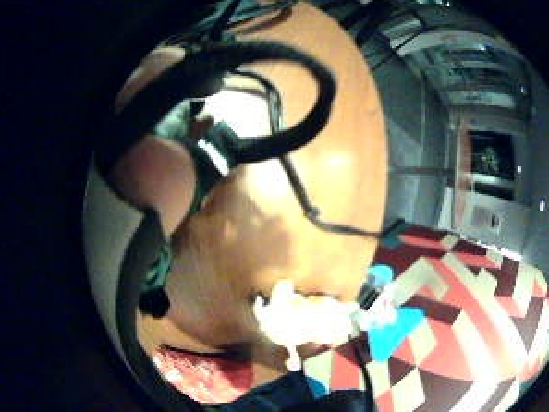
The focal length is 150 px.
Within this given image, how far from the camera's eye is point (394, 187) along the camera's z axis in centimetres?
81.2

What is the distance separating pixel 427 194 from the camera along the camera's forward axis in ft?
3.139

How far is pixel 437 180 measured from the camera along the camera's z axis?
0.962 meters

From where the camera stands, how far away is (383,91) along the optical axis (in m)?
0.883

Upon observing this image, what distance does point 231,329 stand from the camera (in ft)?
0.337

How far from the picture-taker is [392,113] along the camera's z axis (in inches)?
35.21
